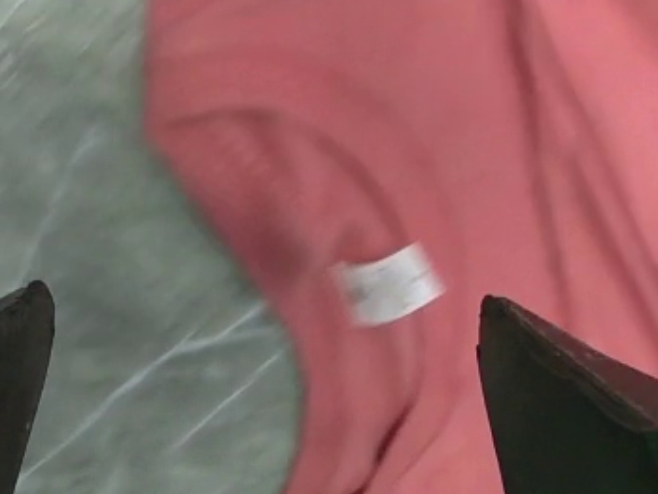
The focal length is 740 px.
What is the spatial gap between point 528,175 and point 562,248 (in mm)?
39

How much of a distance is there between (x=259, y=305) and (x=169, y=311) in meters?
0.03

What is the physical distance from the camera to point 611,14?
11.28 inches

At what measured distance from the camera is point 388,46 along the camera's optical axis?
24.9 cm

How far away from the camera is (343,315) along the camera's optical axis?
27.2cm

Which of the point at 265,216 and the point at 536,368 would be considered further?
the point at 265,216

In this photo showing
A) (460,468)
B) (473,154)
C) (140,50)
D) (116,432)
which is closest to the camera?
(140,50)

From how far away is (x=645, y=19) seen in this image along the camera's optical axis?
295 mm

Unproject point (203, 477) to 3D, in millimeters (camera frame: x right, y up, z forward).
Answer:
(-45, -82, 266)

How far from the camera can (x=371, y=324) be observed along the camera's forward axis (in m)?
0.28

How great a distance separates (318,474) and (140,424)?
7.6cm

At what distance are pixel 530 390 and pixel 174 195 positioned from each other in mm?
144

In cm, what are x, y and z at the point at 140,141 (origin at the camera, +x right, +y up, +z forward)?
(-5.7, 3.2, 22.2)

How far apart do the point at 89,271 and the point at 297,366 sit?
0.08 meters

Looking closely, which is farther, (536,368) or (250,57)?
(250,57)

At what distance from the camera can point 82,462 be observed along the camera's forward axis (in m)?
0.24

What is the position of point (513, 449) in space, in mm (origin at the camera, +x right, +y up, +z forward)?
(31, -34, 127)

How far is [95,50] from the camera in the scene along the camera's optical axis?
0.21 meters

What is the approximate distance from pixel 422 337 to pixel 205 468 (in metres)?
0.10

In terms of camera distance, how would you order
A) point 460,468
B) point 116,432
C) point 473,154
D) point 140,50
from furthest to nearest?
point 460,468, point 473,154, point 116,432, point 140,50

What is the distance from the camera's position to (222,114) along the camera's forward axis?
0.758 feet

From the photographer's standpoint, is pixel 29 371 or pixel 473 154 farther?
pixel 473 154

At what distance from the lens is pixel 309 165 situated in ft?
0.82
